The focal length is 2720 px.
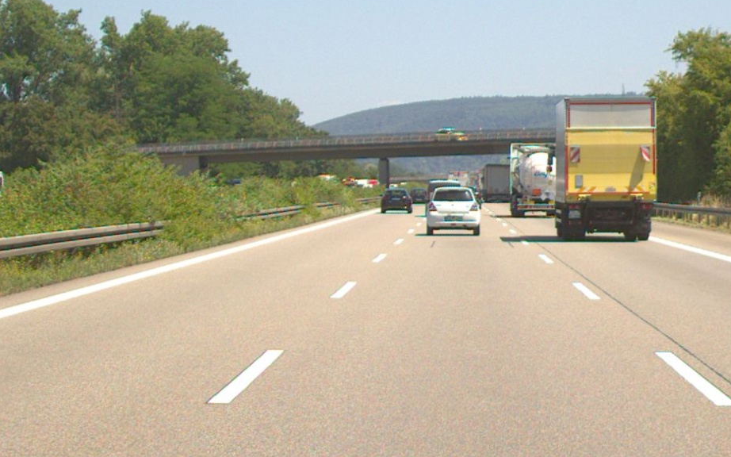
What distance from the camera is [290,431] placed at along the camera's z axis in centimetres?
1684

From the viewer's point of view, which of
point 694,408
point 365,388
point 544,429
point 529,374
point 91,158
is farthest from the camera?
point 91,158

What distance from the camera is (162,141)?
211ft

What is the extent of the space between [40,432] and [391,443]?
2.24 meters

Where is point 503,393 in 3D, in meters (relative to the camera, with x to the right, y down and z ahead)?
(1.00, 1.20, 19.80)

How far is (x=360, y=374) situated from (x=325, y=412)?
3689mm

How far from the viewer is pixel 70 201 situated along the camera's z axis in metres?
51.0

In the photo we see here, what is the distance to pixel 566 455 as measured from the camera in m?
15.5

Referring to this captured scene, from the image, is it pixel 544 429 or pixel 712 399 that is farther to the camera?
pixel 712 399

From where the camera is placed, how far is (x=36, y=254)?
4221 cm

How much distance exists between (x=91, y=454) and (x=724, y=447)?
3667 mm

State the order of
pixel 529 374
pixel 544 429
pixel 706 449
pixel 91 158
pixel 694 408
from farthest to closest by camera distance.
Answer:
pixel 91 158
pixel 529 374
pixel 694 408
pixel 544 429
pixel 706 449

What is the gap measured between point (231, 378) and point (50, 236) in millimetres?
21781

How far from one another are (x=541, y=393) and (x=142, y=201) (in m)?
35.9

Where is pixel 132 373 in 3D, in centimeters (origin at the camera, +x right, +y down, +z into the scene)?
(-186, 115, 2188)

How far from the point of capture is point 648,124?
243ft

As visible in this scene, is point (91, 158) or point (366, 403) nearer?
point (366, 403)

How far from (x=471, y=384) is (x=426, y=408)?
7.90 feet

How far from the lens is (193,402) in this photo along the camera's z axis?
19.0m

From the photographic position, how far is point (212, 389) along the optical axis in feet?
65.2

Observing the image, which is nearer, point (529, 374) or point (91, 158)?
point (529, 374)

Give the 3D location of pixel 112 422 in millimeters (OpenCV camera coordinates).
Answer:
(-1607, 1226, 17367)

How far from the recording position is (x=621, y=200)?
7402cm
